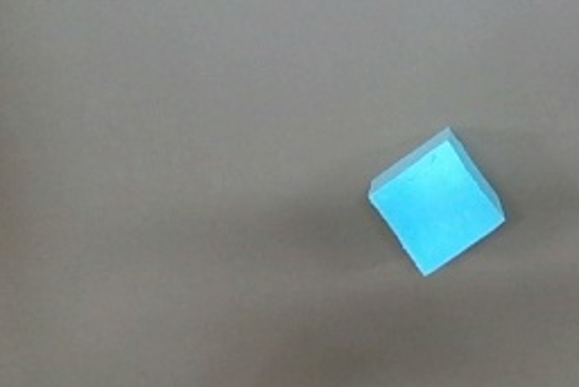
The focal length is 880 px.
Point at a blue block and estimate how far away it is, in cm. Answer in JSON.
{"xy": [433, 198], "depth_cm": 51.6}
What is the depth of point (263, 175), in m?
0.576
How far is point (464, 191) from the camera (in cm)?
51.5
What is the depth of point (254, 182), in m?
0.577
